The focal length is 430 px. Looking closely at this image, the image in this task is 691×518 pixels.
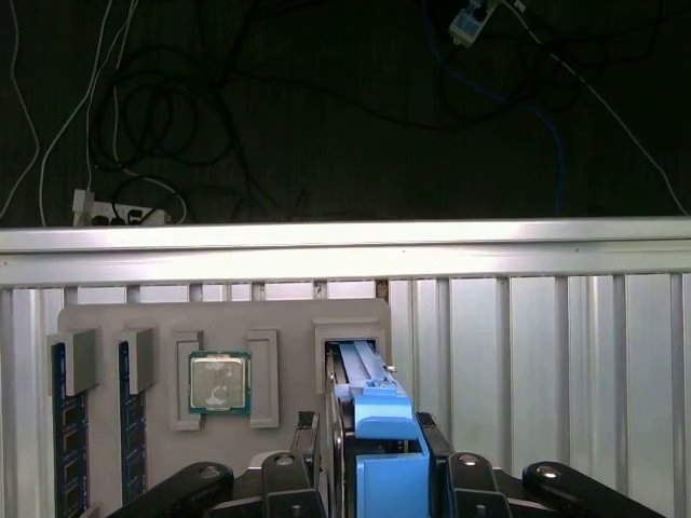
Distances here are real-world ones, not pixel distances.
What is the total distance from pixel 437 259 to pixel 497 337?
0.213 ft

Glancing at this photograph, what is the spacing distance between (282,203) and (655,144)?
3.350ft

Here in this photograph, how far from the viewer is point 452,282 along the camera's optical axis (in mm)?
280

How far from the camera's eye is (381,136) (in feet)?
3.660

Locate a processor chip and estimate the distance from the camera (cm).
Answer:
(218, 382), 25.4 cm

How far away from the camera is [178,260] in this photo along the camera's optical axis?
274 millimetres

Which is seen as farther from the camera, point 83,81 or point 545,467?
point 83,81

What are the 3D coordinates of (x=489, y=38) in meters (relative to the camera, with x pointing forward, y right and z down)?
(1.120, 0.381, -0.599)

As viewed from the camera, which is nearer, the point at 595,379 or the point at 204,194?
the point at 595,379

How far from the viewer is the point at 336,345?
227mm

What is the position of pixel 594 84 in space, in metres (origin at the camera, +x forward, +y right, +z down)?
(1.135, 0.669, -0.484)

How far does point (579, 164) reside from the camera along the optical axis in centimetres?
113.7

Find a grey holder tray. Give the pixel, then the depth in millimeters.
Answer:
(293, 325), 268 millimeters

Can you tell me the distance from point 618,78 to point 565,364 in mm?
1183

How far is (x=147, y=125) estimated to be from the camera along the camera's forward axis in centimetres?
110.2

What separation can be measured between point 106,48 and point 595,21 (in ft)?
4.247

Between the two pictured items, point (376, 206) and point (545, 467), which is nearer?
point (545, 467)

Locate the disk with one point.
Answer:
[380, 426]

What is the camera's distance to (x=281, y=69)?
1.103 meters

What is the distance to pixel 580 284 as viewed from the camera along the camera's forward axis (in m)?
0.282
